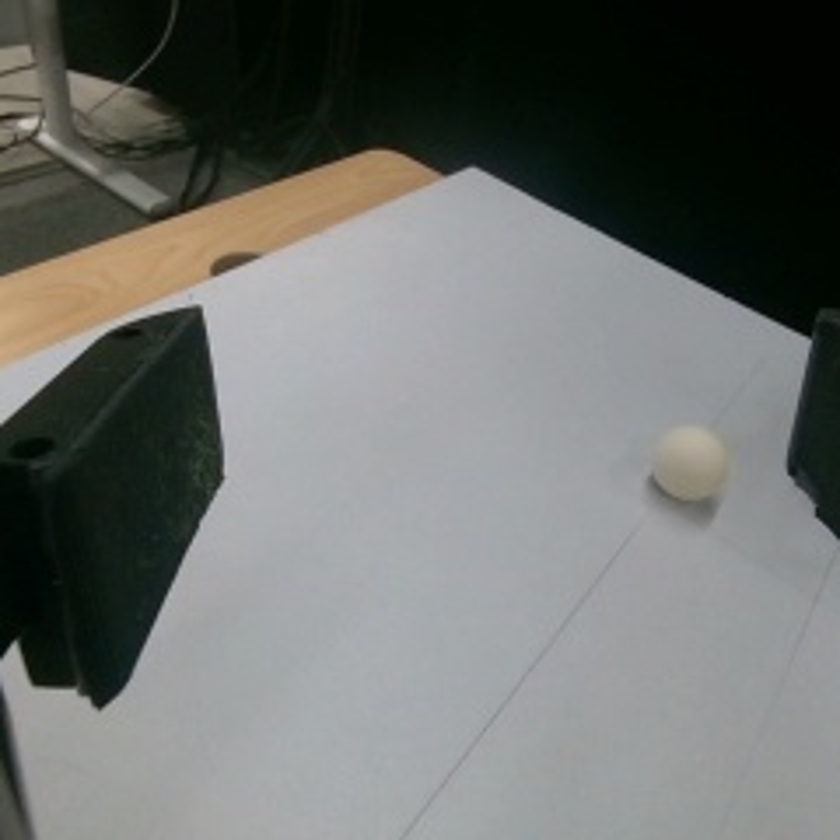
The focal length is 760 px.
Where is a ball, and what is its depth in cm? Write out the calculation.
Pixel: (694, 467)
Edge pixels: (652, 463), (729, 463)
Size in pixels = 729 - 652 = 77 px
Actual size ≈ 3.9 cm
Depth = focal length * actual size / size in pixels = 760 * 3.9 / 77 = 38.5 cm
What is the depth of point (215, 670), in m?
0.290
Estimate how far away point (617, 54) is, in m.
1.243
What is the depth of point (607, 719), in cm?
31.1
